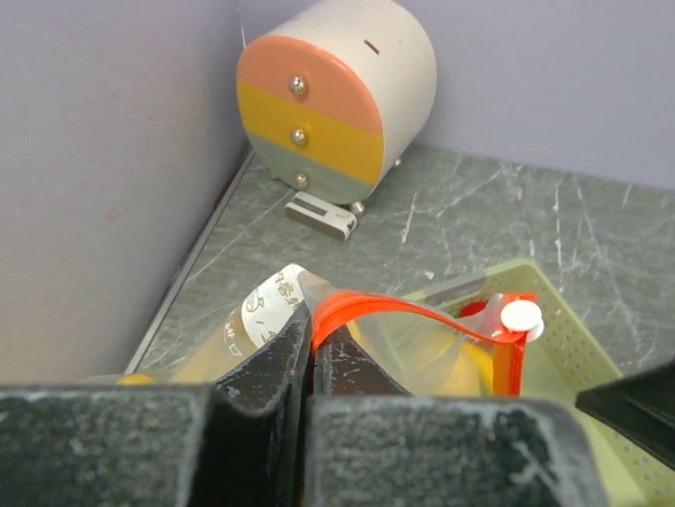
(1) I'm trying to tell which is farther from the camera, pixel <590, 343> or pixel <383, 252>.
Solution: Pixel <383, 252>.
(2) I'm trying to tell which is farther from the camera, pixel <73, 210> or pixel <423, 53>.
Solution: Pixel <423, 53>.
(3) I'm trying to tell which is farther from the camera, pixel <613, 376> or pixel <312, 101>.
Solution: Pixel <312, 101>.
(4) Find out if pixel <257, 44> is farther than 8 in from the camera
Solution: Yes.
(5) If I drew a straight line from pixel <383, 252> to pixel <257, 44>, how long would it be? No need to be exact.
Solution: 12 in.
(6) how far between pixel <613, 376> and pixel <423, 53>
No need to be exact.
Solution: 17 in.
